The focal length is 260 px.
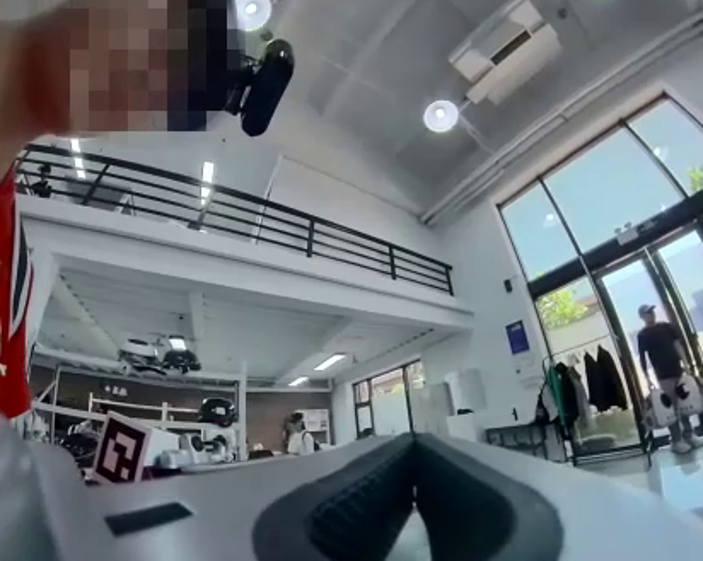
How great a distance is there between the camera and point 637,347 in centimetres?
174.7

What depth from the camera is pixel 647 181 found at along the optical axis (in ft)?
6.13

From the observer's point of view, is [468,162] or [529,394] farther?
[468,162]

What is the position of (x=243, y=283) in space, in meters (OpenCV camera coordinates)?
(-1.108, 0.024, 2.649)

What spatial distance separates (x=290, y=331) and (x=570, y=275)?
4.24 m

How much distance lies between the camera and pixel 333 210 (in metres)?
4.09

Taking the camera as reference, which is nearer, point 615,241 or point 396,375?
point 615,241

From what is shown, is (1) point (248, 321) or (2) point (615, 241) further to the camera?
(1) point (248, 321)

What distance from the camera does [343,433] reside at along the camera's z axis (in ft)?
20.26

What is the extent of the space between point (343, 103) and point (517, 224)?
12.167ft

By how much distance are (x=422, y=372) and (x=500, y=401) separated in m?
1.79

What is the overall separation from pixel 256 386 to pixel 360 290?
488.8cm

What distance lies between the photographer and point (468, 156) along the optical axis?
4599mm

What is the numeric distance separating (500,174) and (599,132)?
5.858ft

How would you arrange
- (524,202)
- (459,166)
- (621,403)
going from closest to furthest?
(621,403)
(524,202)
(459,166)

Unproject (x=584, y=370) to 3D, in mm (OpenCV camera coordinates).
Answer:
(2722, 1066, 2115)

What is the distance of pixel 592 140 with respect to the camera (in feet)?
8.59

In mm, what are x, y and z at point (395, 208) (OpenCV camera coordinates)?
(795, -1386, 4822)

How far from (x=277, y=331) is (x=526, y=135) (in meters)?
4.94

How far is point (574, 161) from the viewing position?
292.7cm

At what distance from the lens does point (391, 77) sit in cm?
372.3

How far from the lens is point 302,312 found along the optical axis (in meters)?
3.54

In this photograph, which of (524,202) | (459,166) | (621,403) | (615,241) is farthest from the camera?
(459,166)
